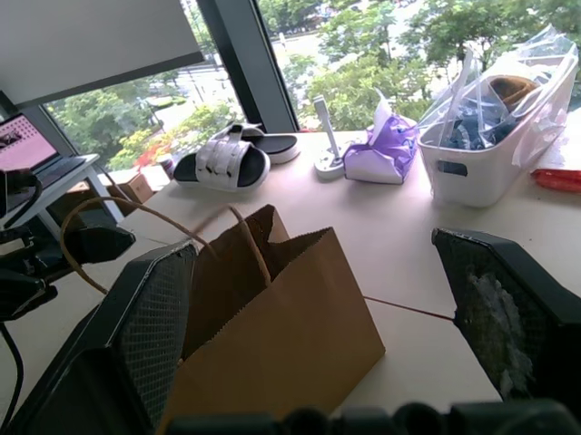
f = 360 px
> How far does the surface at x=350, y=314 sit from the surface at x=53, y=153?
Best guess: 42.4 inches.
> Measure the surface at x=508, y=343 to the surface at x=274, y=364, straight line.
approx 8.2 inches
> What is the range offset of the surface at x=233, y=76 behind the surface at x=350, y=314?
The gap is 30.7 inches.
